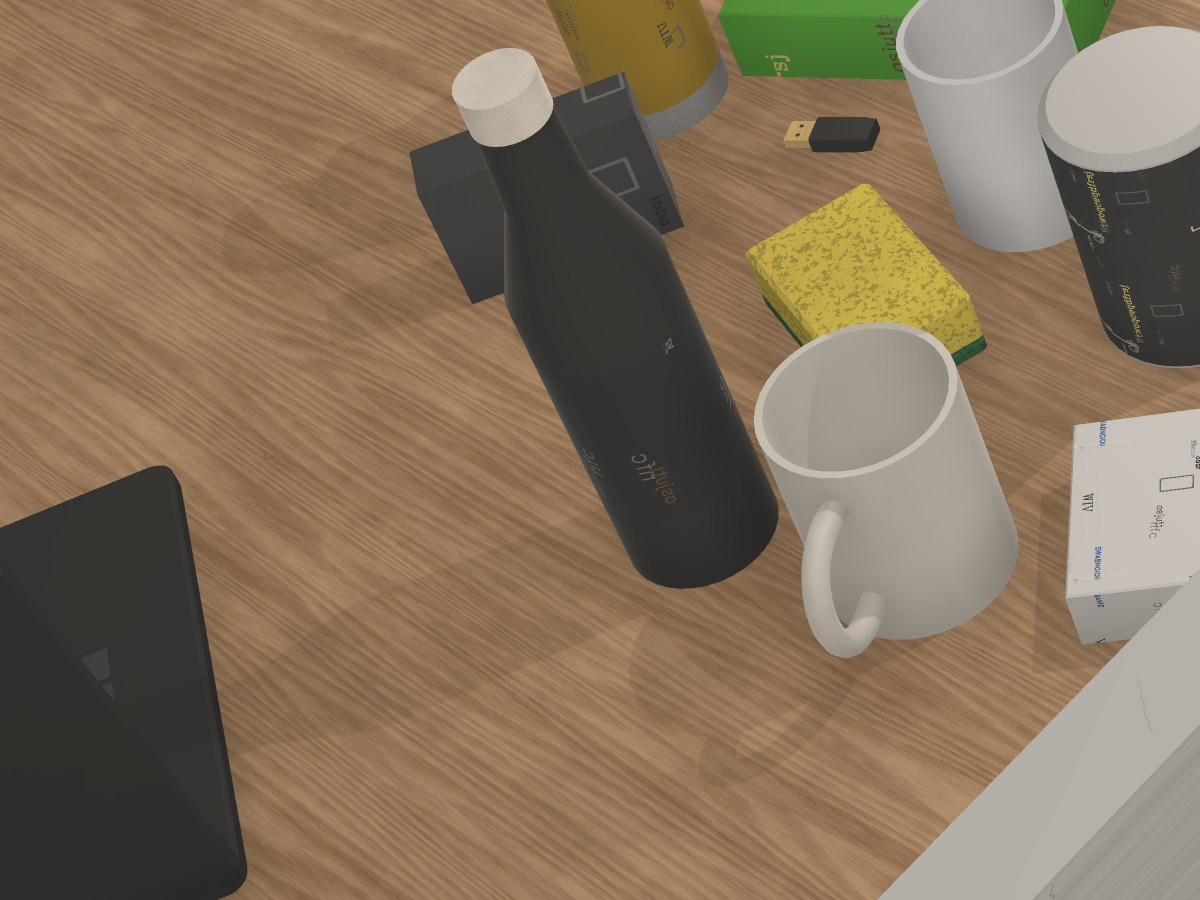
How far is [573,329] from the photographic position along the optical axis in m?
1.20

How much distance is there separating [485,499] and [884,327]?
0.688ft

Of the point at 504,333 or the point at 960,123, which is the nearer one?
the point at 960,123

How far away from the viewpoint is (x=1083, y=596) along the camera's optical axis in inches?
46.97

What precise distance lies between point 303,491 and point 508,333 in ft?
0.35

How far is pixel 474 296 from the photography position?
4.724 feet

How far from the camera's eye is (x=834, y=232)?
1.35 meters

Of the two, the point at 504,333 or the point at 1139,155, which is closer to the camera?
the point at 1139,155

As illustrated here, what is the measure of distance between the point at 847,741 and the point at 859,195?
25.0 cm

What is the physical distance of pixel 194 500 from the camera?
4.652 feet

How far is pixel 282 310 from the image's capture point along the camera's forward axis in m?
1.48

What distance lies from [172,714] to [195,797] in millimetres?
46

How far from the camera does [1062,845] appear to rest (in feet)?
1.69

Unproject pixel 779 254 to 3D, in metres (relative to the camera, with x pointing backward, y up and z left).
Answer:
(-1.357, 0.076, -0.070)

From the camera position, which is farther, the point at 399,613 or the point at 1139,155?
the point at 399,613

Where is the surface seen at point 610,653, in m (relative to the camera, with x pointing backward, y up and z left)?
(-1.284, -0.075, -0.004)

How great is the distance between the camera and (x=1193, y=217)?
4.028 ft
